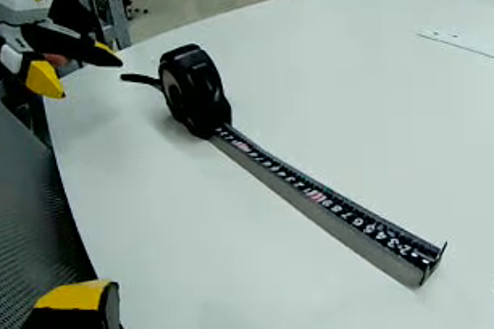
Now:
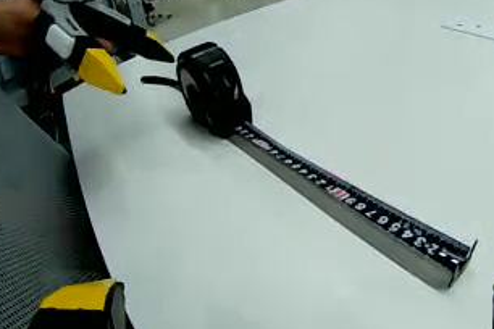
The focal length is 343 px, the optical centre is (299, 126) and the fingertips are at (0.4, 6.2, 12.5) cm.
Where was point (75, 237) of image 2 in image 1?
[59, 236]
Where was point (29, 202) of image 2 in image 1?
[15, 199]
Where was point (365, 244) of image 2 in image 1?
[341, 244]
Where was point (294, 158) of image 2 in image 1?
[273, 161]
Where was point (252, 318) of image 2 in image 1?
[236, 316]
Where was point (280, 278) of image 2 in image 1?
[260, 276]
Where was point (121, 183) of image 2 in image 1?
[104, 181]
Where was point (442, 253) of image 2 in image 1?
[414, 254]
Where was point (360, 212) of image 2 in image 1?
[337, 214]
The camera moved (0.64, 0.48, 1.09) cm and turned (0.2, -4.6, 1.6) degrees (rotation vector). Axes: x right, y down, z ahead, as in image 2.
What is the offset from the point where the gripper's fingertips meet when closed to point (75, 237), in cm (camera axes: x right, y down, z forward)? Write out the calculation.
Same point in image 1: (59, 236)
Lens distortion: too large to triangulate
Estimated depth ≈ 25.2 cm
Right of the camera ≈ -20.5 cm
Down from the camera ≈ 10.2 cm
From the fingertips = (right, down, depth) − fingertips = (-20.5, 10.2, 25.2) − (0.4, 6.2, 12.5) = (-20.9, 4.0, 12.7) cm
Between the fingers? no
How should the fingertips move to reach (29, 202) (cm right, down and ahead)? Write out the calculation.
Same point in image 1: (15, 199)
Lens distortion: too large to triangulate
Estimated depth ≈ 21.9 cm
Right of the camera ≈ -22.9 cm
Down from the camera ≈ 6.5 cm
From the fingertips = (right, down, depth) − fingertips = (-22.9, 6.5, 21.9) − (0.4, 6.2, 12.5) = (-23.3, 0.3, 9.4) cm
Between the fingers? no
